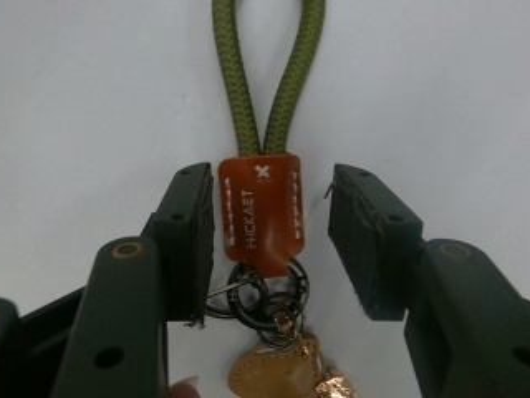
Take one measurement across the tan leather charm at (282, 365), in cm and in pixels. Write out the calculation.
True size ≈ 3.2 cm
Edge pixels: (232, 365), (322, 365)
Size in the image = 322 - 232 = 90 px
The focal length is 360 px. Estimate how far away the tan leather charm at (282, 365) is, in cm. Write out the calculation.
Distance from the camera = focal length · true size / size in the image = 360 · 3.2 / 90 = 12.8 cm
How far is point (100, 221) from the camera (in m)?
0.12
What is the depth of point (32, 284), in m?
0.12
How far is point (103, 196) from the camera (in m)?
0.12
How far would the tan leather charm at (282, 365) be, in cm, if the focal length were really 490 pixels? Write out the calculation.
Distance from the camera = focal length · true size / size in the image = 490 · 3.2 / 90 = 17.4 cm
